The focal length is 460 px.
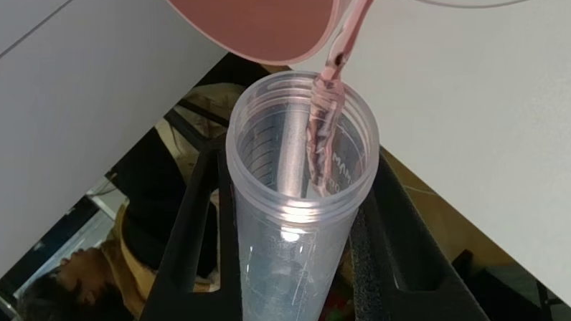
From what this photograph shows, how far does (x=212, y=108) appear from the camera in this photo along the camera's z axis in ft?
3.461

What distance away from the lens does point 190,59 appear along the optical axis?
25.83 inches

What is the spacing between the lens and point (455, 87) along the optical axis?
28.9cm

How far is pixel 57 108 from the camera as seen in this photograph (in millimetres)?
465

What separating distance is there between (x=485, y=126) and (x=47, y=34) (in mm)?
345

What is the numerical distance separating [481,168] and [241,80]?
856mm

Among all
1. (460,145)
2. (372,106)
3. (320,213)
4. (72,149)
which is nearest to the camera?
(320,213)

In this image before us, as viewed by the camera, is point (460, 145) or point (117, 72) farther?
point (117, 72)

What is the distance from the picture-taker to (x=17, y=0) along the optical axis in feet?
1.057

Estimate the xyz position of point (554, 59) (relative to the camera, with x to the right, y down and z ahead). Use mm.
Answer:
(129, -49, 231)

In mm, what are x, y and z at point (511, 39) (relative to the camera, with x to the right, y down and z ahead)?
(112, -60, 240)

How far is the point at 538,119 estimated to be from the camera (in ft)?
0.872

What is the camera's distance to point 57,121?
0.479m

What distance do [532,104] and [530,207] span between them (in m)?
0.096

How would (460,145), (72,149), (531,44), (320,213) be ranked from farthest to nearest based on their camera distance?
(72,149) → (460,145) → (531,44) → (320,213)

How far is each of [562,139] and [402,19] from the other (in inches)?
4.36

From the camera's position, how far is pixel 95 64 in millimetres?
471

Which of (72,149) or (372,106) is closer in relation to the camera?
(372,106)

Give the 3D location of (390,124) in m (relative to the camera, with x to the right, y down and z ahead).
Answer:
(0.080, -0.028, 0.364)

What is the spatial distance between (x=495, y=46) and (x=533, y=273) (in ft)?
0.728

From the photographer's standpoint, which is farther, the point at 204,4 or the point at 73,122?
the point at 73,122

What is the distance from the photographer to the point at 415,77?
0.306 meters

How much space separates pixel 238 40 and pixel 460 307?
0.211 meters
